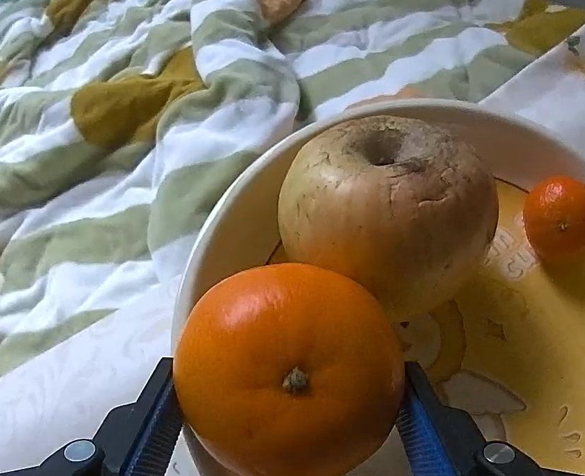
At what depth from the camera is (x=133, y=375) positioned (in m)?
0.163

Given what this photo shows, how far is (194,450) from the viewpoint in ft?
0.373

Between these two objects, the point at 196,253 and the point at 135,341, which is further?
the point at 135,341

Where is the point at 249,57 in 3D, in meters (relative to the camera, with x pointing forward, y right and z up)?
(0.467, -0.049, 0.208)

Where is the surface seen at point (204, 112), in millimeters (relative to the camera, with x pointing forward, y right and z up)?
(427, -91, 130)

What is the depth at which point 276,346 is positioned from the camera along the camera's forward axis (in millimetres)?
88

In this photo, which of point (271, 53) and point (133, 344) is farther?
point (271, 53)

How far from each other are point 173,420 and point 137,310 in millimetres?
105

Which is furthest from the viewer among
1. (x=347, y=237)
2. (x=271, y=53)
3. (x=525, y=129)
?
(x=271, y=53)

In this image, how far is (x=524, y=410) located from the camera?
136 millimetres

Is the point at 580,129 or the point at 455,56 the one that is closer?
the point at 580,129

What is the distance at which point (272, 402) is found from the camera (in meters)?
0.084

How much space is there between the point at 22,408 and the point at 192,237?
21.6 centimetres

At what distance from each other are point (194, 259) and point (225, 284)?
1.91 inches

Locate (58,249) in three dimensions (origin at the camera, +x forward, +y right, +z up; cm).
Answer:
(41.6, -25.0, -1.0)

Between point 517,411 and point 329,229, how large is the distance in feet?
0.330

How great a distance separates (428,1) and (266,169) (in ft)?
2.021

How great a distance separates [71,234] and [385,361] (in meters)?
0.424

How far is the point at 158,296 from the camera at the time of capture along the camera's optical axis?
0.198m

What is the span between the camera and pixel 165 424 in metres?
0.090

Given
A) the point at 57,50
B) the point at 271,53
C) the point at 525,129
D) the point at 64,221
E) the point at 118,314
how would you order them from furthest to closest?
the point at 57,50 > the point at 271,53 > the point at 64,221 > the point at 118,314 > the point at 525,129

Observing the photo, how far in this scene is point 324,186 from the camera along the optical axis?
123 mm

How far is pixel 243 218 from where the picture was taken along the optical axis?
0.161 meters
